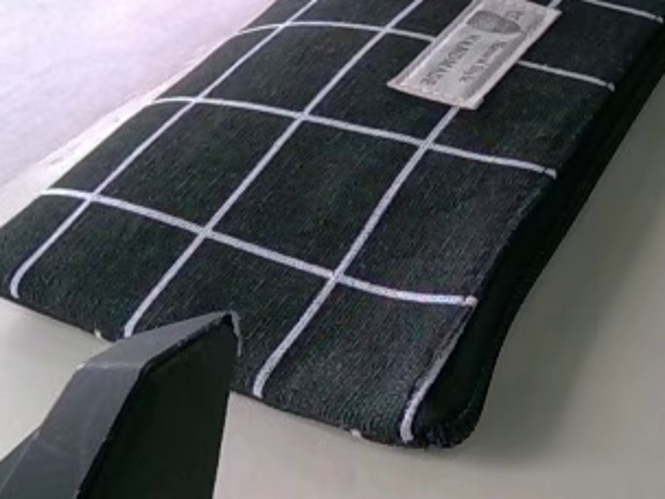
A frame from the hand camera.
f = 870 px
Prompt: how much behind the point at x=302, y=478 is the point at x=224, y=3
I need it in cm. Roughly is fine.
Response: roughly 16 cm

Prompt: How far does the point at x=228, y=117 lie from the point of view of this shot? I need it in cm. Roughly is fine.
Response: roughly 23 cm

Prompt: What's the additional depth of the point at x=154, y=138 compared with the point at x=512, y=187? I need it in cm. Roughly is fine.
Response: roughly 4 cm

